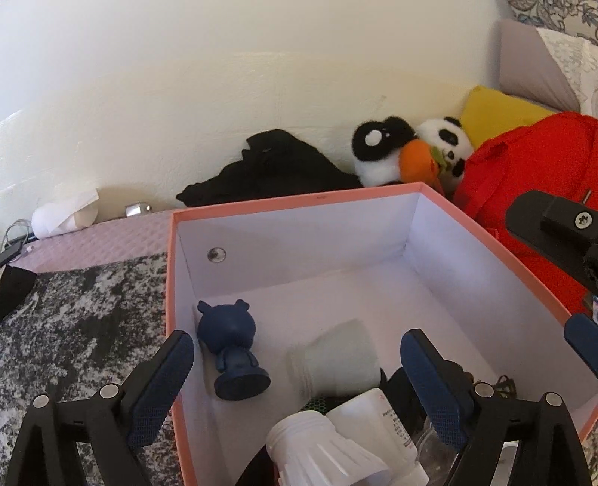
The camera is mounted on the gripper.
the ribbed white screw-neck container at pixel (318, 448) depth (from camera): 9.7 cm
z offset the dark blue figurine at pixel (231, 349) from the point at (223, 449): 6.8 cm
distance from the dark blue figurine at pixel (231, 349) to the ribbed white screw-neck container at pixel (318, 448): 14.7 cm
the point at (441, 342) camera depth: 24.4 cm
the point at (495, 295) rearward offset from the point at (434, 420): 13.2 cm
line length the point at (304, 199) to the point at (495, 295): 24.6 cm
depth excess of the point at (459, 299) over the point at (238, 431): 7.9 cm
